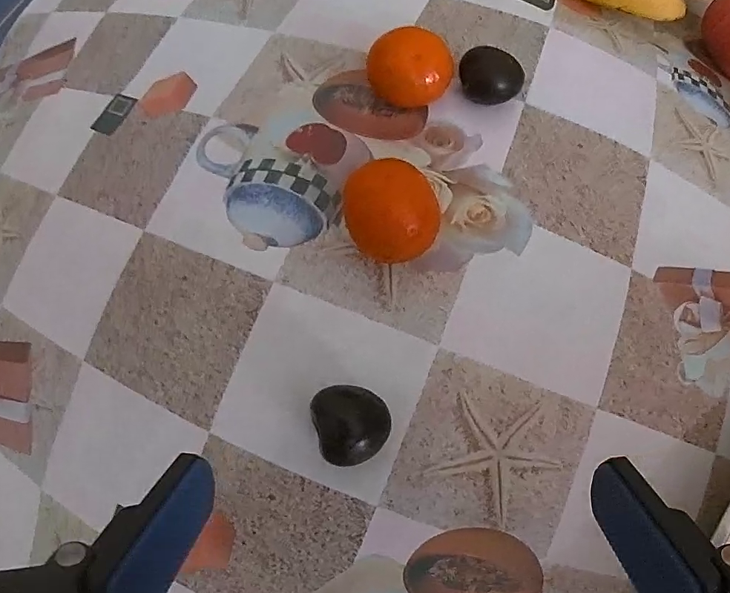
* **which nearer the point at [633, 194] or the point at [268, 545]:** the point at [268, 545]
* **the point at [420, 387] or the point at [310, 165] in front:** the point at [420, 387]
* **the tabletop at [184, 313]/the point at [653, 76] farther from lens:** the point at [653, 76]
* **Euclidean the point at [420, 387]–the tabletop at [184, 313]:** 9.6cm
